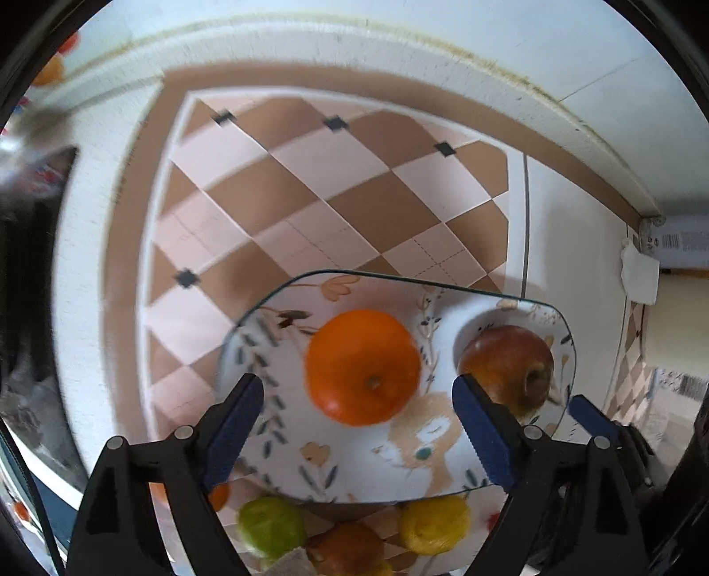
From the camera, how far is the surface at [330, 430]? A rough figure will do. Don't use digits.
Seventeen centimetres.
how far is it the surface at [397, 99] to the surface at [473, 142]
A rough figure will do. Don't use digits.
Seven centimetres.
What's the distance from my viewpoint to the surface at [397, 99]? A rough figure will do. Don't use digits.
Sixteen centimetres.
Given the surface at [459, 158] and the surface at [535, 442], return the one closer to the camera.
The surface at [535, 442].
